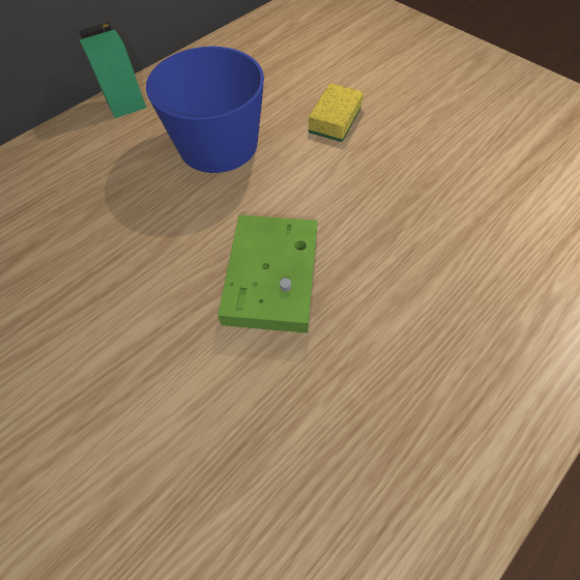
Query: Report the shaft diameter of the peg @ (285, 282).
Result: about 0.015 meters
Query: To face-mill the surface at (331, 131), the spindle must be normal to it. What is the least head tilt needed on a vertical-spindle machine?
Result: about 89°
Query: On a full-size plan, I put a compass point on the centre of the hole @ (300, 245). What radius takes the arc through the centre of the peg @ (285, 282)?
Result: about 0.072 meters
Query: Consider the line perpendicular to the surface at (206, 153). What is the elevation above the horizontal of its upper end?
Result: about 10°
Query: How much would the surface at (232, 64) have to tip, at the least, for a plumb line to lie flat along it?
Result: about 9°
